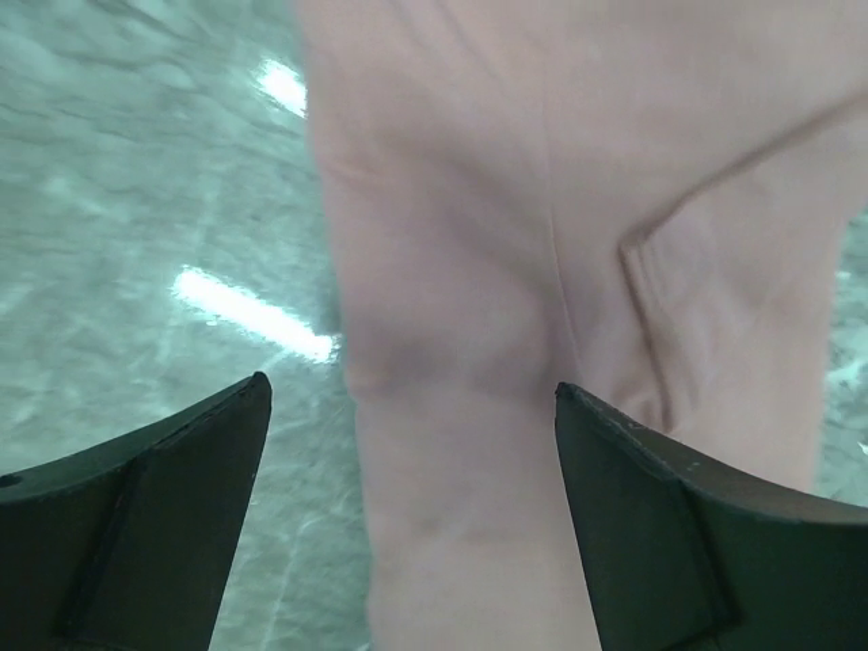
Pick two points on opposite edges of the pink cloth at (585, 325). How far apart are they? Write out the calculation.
Real size ≈ 21.0 cm
Edge pixels: (346, 325), (827, 325)
Size in the image = 827 - 346 = 481 px
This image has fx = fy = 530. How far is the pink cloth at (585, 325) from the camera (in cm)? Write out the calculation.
Distance from the camera = focal length · real size / size in the image = 530 · 21.0 / 481 = 23.1 cm
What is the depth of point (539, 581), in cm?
25.9
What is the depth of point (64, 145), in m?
0.20
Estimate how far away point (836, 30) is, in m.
0.20
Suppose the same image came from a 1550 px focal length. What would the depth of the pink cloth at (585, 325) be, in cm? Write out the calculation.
Distance from the camera = focal length · real size / size in the image = 1550 · 21.0 / 481 = 67.7 cm
